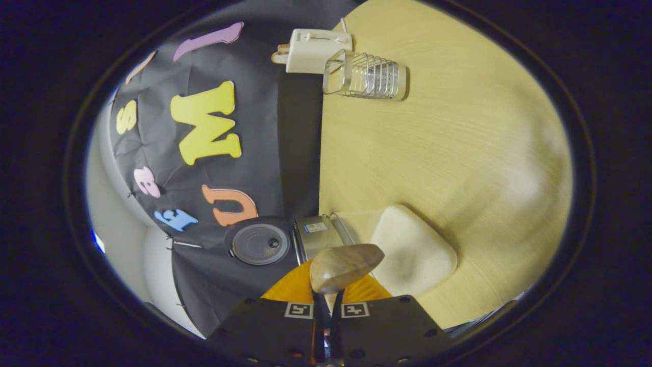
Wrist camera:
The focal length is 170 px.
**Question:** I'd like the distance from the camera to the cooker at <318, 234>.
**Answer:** It's about 0.457 meters away.

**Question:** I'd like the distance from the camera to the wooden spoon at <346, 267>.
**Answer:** It's about 0.090 meters away.

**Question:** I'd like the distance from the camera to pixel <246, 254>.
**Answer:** It's about 0.504 meters away.

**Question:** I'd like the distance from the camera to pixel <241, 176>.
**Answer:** It's about 0.665 meters away.

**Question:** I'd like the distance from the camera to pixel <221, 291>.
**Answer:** It's about 0.748 meters away.

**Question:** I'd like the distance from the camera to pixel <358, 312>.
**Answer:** It's about 0.063 meters away.

